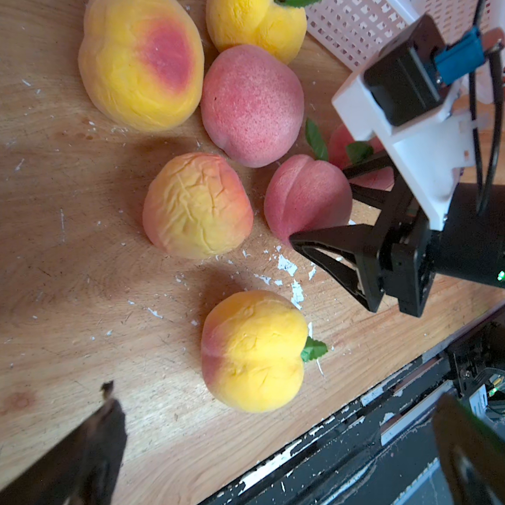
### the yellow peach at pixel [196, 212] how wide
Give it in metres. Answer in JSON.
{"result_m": 0.069}

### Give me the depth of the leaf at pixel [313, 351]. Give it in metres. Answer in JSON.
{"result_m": 0.224}

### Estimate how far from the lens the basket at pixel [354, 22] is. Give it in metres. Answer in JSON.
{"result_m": 0.275}

